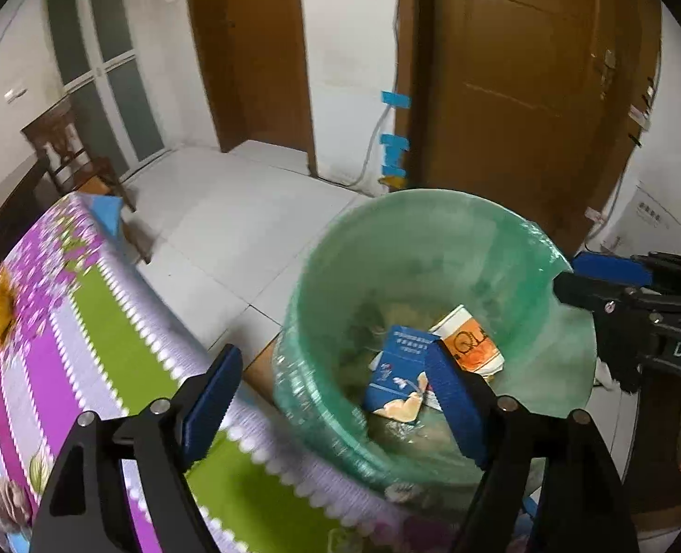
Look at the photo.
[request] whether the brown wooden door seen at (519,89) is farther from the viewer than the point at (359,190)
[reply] No
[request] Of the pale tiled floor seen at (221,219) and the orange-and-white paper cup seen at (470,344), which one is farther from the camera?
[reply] The pale tiled floor
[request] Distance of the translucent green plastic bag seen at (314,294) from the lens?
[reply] About 211 mm
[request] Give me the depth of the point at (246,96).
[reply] About 1652 mm
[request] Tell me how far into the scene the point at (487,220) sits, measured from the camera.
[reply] About 261 mm
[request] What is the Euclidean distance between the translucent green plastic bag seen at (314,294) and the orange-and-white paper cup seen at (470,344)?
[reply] About 189 mm
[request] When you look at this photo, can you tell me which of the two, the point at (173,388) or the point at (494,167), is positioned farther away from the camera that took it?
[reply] The point at (494,167)
